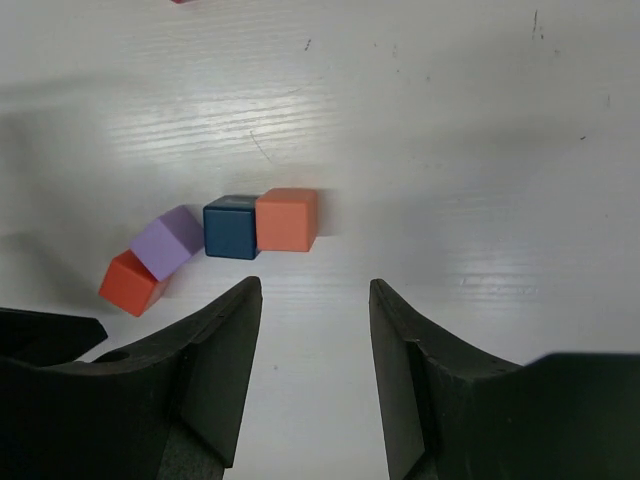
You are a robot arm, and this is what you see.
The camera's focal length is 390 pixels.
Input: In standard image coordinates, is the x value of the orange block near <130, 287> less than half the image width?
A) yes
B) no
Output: A)
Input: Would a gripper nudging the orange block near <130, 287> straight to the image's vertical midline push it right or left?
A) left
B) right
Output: B)
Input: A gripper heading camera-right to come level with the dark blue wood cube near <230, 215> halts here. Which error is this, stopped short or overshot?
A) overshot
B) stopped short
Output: A)
